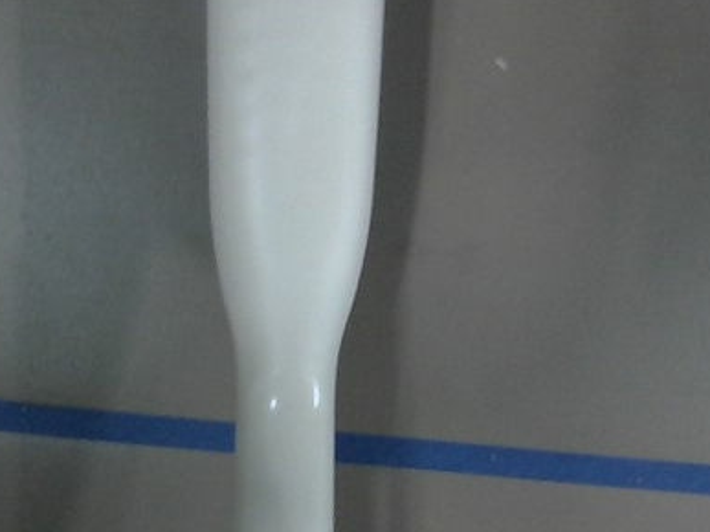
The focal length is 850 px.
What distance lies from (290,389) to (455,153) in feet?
0.316

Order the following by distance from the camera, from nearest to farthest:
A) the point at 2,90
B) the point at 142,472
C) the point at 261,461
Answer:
the point at 261,461 < the point at 2,90 < the point at 142,472

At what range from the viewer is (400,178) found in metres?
0.250

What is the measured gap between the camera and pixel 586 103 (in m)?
0.255

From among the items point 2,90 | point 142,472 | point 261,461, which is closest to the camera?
point 261,461

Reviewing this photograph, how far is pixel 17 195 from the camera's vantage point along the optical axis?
0.774 ft

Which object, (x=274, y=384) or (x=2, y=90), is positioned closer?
(x=274, y=384)

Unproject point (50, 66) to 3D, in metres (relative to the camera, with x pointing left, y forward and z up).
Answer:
(0.084, 0.233, 0.055)

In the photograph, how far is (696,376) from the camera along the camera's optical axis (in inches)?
10.69

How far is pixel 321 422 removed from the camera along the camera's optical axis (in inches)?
7.61

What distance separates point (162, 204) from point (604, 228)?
13.0cm

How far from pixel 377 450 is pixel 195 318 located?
0.069m

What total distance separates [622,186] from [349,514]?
0.420 feet

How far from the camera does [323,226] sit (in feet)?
0.620

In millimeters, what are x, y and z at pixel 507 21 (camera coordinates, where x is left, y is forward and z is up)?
(-42, 248, 68)

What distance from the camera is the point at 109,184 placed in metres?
0.239

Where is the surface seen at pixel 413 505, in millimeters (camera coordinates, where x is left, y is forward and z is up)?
(-18, 265, -75)

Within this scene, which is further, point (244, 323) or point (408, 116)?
point (408, 116)

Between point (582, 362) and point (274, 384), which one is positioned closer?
point (274, 384)

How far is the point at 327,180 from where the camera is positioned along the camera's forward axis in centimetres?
18.8

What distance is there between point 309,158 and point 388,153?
6.6cm

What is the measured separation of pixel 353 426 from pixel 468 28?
120mm

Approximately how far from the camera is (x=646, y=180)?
261mm
